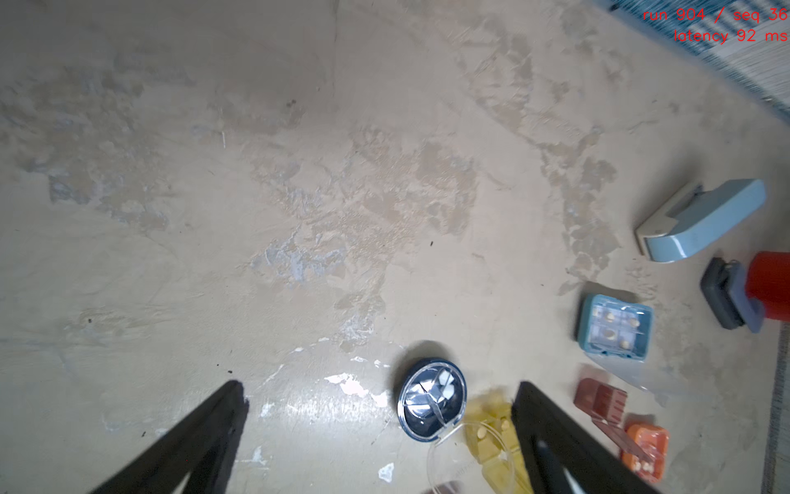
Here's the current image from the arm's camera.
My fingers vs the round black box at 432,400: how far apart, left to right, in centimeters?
right: 4.8 cm

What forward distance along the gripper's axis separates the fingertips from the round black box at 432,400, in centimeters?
roughly 10.9 cm

